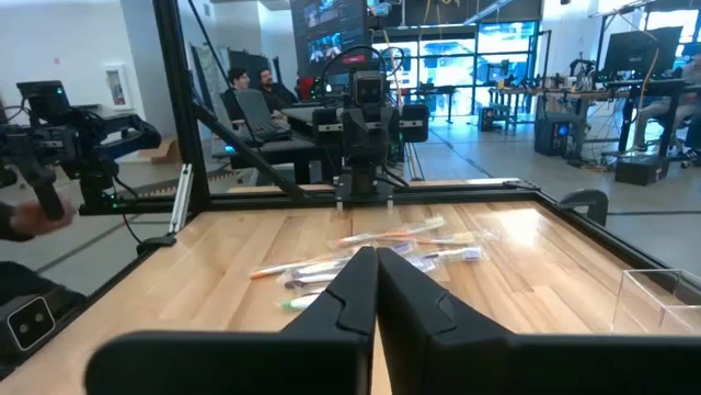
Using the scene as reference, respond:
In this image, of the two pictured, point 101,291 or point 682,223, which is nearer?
point 101,291

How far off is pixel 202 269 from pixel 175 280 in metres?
0.040

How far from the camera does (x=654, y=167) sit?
3.430m

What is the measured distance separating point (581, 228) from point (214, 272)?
0.603 meters

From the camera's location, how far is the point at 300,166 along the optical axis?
1.196m

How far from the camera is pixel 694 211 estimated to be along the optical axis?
2.786 meters

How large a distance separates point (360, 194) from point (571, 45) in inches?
206.09

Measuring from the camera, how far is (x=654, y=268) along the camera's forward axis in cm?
45.9

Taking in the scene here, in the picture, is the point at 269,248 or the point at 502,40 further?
the point at 502,40

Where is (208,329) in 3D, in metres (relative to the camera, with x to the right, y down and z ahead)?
(-0.158, 0.147, 0.401)

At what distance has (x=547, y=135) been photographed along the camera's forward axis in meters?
4.571

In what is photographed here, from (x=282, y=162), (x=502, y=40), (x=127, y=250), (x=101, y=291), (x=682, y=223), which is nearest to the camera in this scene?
(x=101, y=291)

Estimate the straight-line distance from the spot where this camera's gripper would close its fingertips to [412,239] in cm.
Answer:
50.1

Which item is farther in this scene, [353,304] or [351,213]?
[351,213]

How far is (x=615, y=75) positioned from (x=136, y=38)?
217.10 inches

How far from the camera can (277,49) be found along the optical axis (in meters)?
4.196

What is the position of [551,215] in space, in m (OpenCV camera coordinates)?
(0.386, 0.029, 0.670)

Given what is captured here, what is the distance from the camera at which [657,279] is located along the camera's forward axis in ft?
1.468

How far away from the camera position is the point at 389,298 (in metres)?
0.084

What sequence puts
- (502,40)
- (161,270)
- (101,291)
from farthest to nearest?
(502,40) > (161,270) > (101,291)

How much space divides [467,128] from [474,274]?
17.492 ft

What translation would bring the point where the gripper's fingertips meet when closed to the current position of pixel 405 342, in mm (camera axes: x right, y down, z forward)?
(1, 11, -36)

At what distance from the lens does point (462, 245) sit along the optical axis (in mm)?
573

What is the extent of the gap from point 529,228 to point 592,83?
4628 millimetres

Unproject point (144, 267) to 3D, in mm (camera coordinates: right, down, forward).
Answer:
(-316, 103, 546)

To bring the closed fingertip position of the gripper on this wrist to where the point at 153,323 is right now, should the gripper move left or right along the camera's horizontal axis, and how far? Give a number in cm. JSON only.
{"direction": "left", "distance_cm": 24.0}

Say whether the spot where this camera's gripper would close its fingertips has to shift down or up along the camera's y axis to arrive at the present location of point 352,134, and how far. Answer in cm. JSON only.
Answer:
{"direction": "up", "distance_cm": 12.3}
